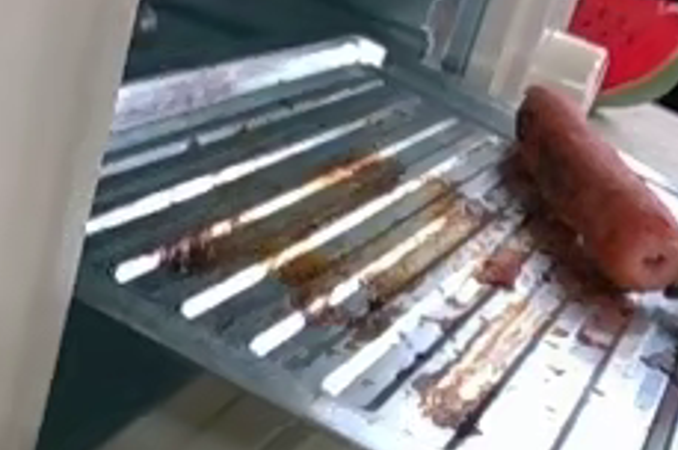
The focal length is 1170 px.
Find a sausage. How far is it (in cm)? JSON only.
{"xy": [593, 196], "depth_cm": 31.1}
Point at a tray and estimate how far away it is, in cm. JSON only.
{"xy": [303, 226], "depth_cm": 27.2}
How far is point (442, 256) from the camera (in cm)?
27.7
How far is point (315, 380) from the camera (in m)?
0.199
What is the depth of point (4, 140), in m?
0.147
